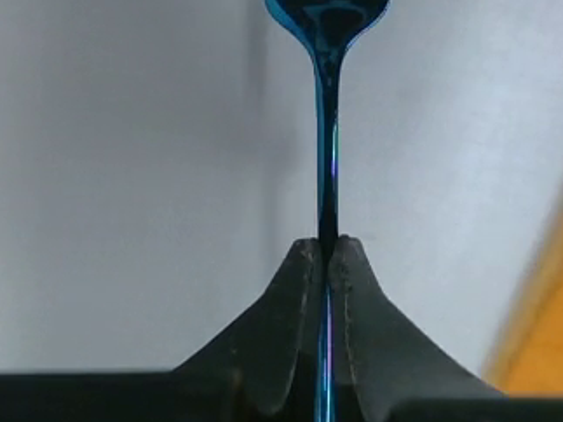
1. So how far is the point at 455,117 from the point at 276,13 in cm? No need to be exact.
6 cm
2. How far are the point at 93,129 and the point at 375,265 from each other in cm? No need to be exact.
8 cm
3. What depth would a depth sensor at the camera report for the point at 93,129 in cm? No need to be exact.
16 cm
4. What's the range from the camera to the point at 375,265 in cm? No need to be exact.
18 cm
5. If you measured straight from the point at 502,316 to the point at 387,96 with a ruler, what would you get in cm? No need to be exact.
8 cm
